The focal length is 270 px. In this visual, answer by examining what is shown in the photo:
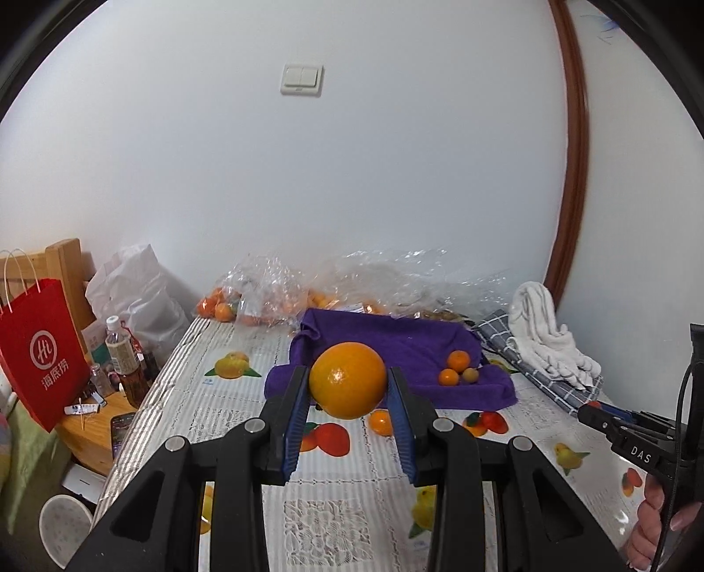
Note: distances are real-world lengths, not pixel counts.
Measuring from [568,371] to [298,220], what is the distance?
65.3 centimetres

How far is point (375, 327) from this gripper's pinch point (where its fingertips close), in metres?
0.403

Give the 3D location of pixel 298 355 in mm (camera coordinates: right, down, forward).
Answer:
(-73, 73, 386)

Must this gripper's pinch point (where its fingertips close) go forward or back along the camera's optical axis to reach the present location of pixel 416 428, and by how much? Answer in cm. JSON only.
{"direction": "back", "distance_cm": 5.5}

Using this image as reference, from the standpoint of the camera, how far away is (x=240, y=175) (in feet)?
1.685

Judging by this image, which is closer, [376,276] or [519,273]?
[376,276]

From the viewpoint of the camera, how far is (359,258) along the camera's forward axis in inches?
23.28

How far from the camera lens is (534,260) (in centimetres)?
66.7

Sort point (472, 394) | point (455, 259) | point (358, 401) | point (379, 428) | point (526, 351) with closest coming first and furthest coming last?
point (358, 401) → point (379, 428) → point (472, 394) → point (526, 351) → point (455, 259)

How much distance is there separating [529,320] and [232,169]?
0.739m

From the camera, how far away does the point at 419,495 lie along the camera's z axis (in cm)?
23.4

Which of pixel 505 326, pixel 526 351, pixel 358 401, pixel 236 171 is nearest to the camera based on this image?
pixel 358 401

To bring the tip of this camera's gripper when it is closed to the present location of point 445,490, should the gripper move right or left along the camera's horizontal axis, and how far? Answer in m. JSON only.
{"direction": "right", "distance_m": 0.024}

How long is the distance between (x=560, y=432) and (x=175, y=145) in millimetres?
971

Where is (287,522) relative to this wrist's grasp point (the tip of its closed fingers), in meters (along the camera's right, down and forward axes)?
(-0.057, 0.172, 0.060)

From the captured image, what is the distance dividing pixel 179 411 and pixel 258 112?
586mm

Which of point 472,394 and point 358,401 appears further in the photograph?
point 472,394

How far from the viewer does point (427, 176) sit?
21.72 inches

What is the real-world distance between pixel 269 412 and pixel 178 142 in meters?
0.670

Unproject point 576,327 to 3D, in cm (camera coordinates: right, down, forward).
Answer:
(68.5, 6.5, 59.6)

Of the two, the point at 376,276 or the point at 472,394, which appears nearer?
the point at 472,394

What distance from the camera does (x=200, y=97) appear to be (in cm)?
41.4

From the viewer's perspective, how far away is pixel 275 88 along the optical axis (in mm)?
436

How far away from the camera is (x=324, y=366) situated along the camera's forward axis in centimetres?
11.1

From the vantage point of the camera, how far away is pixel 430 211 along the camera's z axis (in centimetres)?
58.7

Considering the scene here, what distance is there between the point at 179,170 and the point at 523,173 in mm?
877

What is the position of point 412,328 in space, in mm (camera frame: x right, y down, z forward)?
(131, 46, 536)
